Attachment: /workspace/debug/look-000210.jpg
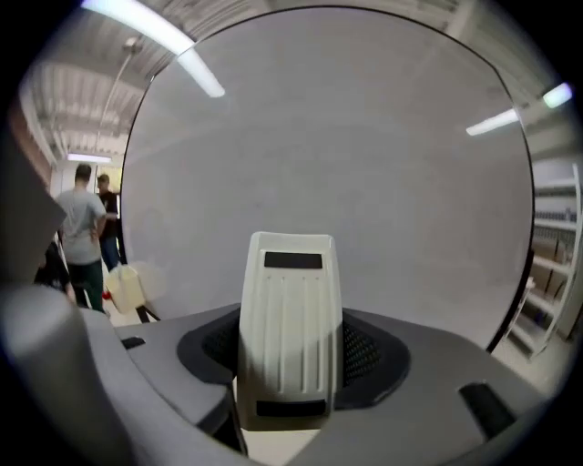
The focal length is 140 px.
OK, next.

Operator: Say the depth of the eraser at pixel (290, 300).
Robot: roughly 7.3 centimetres
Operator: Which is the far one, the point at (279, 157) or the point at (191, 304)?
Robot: the point at (191, 304)
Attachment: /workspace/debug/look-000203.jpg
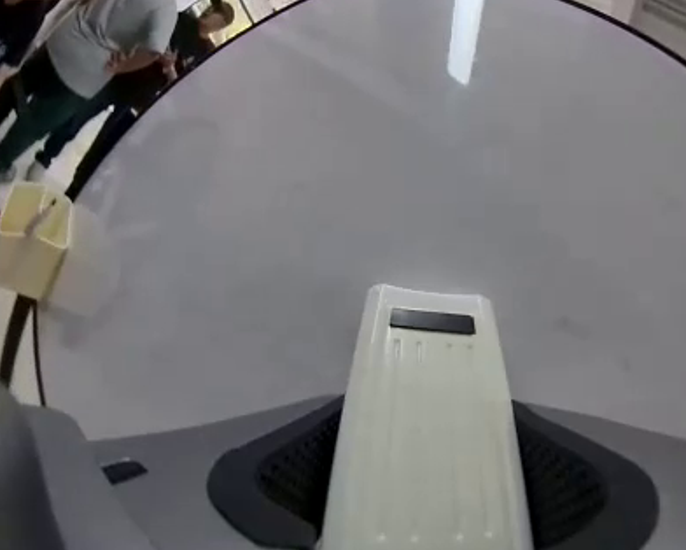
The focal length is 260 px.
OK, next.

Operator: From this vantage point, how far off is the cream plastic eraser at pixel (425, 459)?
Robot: roughly 6.8 centimetres
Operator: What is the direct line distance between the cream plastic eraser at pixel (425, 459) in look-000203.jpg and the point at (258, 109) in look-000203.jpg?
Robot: roughly 28.7 centimetres
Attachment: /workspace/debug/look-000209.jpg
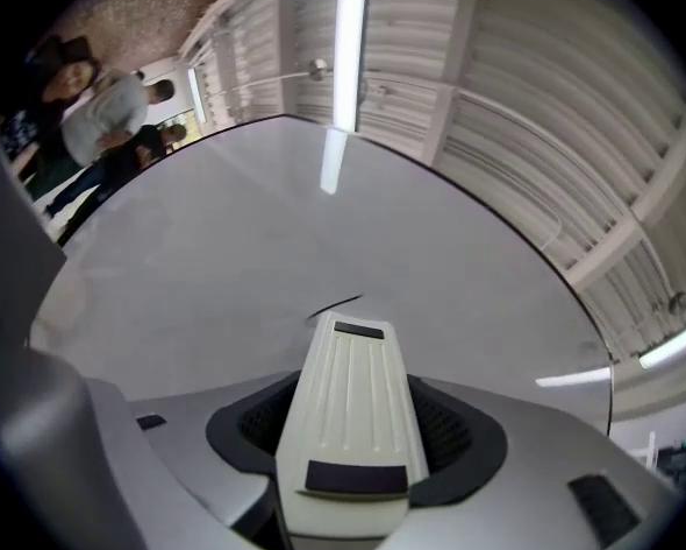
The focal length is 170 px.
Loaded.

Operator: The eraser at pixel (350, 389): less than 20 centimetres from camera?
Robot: yes
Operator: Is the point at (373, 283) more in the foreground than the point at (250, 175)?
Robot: yes
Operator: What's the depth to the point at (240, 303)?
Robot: roughly 12.7 centimetres
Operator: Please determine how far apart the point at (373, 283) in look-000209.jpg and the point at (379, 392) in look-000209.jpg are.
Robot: roughly 9.0 centimetres
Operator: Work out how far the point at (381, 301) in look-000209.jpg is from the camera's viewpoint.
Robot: roughly 14.1 centimetres
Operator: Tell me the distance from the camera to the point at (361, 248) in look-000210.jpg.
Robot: roughly 14.6 centimetres
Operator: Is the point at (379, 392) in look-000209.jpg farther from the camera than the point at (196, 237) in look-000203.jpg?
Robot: no
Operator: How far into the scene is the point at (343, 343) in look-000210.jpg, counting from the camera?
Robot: roughly 6.7 centimetres
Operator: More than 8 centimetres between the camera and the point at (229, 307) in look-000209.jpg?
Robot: yes
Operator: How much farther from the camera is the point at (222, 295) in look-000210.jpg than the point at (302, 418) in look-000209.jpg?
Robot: 13.1 centimetres
